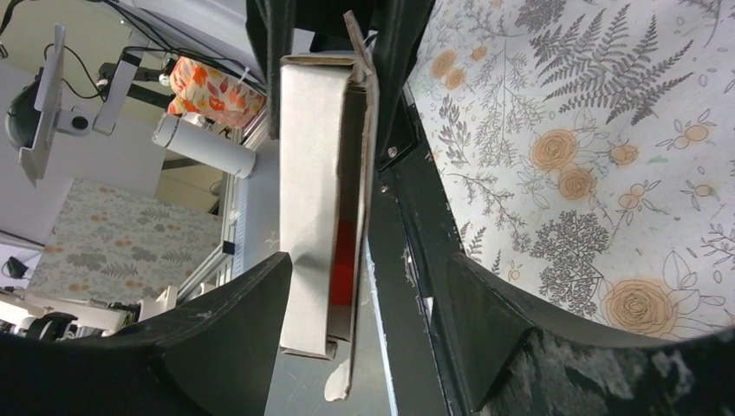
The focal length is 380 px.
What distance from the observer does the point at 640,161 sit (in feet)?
0.913

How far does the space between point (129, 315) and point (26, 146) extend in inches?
19.82

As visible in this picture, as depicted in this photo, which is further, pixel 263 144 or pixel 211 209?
pixel 211 209

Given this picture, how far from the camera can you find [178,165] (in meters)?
2.997

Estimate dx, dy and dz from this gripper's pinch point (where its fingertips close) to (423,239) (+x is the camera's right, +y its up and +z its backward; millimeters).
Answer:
(58, -12, -263)

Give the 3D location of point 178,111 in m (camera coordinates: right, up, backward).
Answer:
(-0.468, 0.245, -0.903)

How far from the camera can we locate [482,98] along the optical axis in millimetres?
416

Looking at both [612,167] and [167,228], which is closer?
[612,167]

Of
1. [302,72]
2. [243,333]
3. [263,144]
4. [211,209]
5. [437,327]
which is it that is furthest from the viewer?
[211,209]

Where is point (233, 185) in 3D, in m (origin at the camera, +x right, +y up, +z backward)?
(-0.345, 0.066, -0.940)

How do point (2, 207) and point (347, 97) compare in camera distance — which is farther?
point (2, 207)

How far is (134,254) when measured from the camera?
200.2 centimetres

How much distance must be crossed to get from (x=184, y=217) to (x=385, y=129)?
98.15 inches

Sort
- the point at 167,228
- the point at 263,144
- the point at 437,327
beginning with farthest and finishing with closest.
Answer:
1. the point at 167,228
2. the point at 263,144
3. the point at 437,327

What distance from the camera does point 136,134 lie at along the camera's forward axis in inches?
97.44

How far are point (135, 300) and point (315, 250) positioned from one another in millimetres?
2127

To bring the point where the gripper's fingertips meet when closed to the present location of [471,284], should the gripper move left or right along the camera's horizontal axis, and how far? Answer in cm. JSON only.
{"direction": "right", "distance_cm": 3.1}

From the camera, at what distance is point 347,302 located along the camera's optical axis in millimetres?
149

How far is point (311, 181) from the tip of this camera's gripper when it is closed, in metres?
0.038

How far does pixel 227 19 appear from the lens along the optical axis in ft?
2.186

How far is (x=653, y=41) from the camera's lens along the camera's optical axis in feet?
0.979

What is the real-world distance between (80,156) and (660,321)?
267.4 cm

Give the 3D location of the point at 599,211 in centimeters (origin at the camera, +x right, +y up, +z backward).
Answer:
(17.7, 0.1, -28.9)

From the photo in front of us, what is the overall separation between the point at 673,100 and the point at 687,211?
0.288 ft

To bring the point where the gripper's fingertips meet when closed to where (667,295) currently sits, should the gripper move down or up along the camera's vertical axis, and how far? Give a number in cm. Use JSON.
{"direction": "down", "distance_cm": 3.6}

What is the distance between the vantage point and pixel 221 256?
798 millimetres
